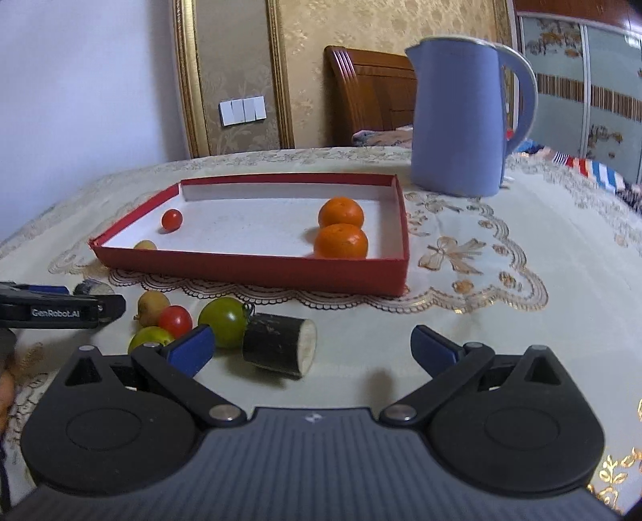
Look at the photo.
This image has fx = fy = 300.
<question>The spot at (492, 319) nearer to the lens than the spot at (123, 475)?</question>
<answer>no</answer>
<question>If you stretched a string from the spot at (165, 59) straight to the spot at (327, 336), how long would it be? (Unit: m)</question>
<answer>1.112</answer>
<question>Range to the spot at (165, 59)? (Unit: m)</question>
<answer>0.810</answer>
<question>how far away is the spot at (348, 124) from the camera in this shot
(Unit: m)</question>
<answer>1.180</answer>
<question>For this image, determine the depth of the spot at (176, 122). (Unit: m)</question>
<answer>0.945</answer>
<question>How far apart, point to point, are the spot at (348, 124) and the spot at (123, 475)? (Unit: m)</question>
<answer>1.301</answer>
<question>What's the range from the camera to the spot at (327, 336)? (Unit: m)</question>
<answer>0.189</answer>
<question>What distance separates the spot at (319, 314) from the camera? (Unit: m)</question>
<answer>0.207</answer>
